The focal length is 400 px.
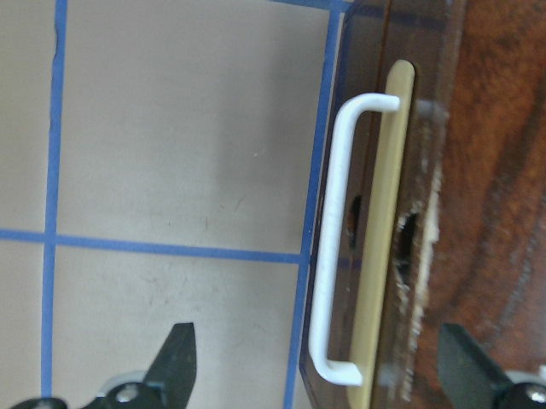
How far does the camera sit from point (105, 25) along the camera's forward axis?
1.116 ft

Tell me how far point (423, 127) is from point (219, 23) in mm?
231

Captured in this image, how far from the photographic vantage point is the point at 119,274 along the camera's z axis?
1.228ft

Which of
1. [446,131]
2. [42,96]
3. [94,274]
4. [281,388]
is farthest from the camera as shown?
[281,388]

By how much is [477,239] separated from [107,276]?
12.47 inches

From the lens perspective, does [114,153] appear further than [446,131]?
Yes

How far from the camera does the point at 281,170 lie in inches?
14.91

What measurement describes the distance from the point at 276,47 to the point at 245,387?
1.105 feet

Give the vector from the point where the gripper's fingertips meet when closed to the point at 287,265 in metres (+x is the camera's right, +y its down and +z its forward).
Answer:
(-0.005, 0.022, 0.235)

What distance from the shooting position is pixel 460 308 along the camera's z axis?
20.2 cm

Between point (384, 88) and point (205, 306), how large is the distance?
262 millimetres

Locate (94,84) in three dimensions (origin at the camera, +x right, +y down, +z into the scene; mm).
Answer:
(-161, -103, 346)

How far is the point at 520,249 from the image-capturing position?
202mm

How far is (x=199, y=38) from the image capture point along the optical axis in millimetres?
351

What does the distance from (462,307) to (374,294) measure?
0.047 m

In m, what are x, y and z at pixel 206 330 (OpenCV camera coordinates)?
(-0.073, 0.125, 0.395)

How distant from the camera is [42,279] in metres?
0.366

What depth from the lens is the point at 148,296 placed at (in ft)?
1.252

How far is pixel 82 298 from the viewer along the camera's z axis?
1.225ft

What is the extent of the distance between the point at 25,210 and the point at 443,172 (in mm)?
348

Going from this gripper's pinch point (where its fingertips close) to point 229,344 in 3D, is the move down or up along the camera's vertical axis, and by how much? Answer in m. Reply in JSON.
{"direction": "down", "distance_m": 0.103}

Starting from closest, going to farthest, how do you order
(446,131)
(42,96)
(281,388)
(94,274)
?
1. (446,131)
2. (42,96)
3. (94,274)
4. (281,388)

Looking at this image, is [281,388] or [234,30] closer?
[234,30]

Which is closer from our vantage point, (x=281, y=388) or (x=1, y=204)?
(x=1, y=204)

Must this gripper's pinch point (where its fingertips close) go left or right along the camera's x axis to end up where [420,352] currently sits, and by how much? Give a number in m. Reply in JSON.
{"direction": "right", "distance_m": 0.059}

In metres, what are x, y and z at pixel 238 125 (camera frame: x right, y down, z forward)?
(-0.038, -0.072, 0.367)

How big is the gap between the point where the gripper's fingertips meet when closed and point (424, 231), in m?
0.073
